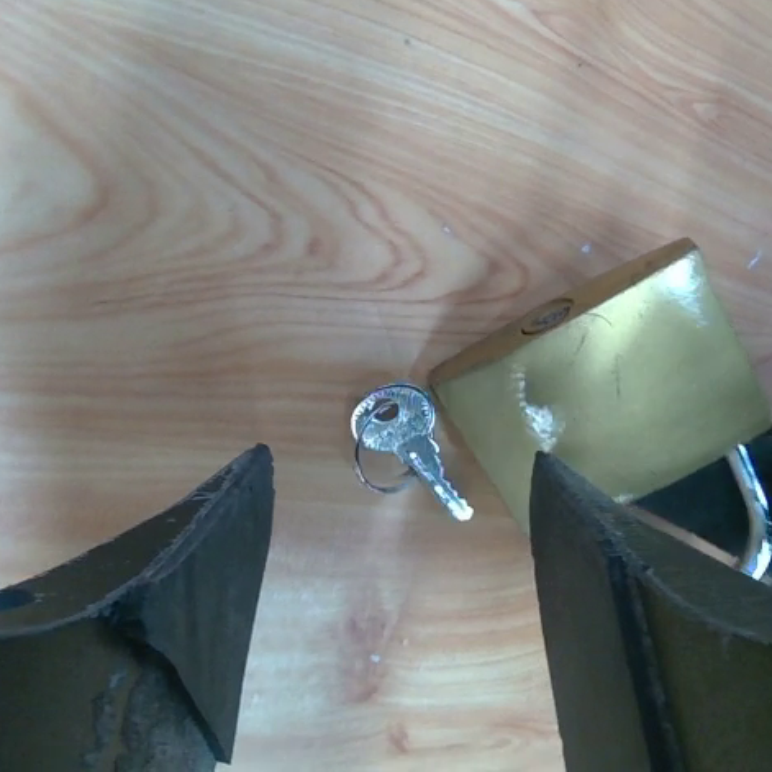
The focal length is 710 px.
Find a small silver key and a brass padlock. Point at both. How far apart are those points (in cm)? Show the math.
Small silver key: pixel (392, 418), depth ≈ 16.7 cm
Brass padlock: pixel (610, 382), depth ≈ 16.2 cm
Gap in the image plane ≈ 5.1 cm
Depth gap = 16.7 - 16.2 = 0.5 cm
Total distance = √(gap in the image plane² + depth gap²) = √(5.1² + 0.5²) = 5.1 cm
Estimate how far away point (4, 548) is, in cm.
14.0
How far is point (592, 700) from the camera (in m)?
0.100
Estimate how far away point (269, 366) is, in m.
0.157
